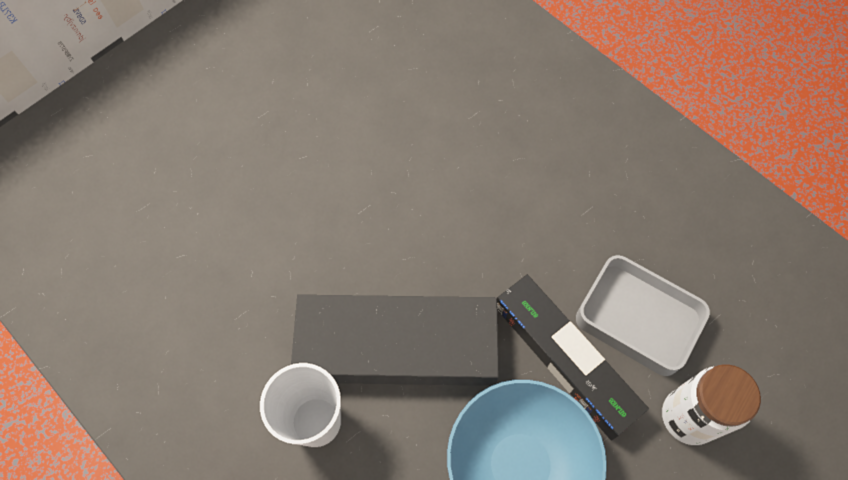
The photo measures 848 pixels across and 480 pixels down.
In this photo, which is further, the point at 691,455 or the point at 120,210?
the point at 120,210

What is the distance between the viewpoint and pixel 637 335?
0.86 m

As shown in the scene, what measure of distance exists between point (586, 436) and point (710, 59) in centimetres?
150.9

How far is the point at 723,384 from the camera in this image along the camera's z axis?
2.344 feet

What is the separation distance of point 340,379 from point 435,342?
0.370 ft

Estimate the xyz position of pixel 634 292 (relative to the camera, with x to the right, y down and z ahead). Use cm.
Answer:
(24.7, 6.2, 87.9)

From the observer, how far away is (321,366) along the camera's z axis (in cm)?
80.7

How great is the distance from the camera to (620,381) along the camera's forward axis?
804mm

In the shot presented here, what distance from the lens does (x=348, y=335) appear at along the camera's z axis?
82.0 cm

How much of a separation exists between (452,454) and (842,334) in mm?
474

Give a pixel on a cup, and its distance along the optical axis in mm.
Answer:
(302, 405), 830 mm

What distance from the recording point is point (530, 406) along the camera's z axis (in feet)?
2.67

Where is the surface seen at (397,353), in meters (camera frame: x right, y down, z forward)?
(-0.029, 0.123, 0.812)

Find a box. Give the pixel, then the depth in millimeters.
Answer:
(398, 339), 818 millimeters

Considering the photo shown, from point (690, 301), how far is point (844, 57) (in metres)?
1.50

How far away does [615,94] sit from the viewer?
3.252 ft

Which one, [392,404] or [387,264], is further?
[387,264]

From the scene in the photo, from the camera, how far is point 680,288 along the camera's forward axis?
85.3cm

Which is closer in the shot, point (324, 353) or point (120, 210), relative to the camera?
point (324, 353)
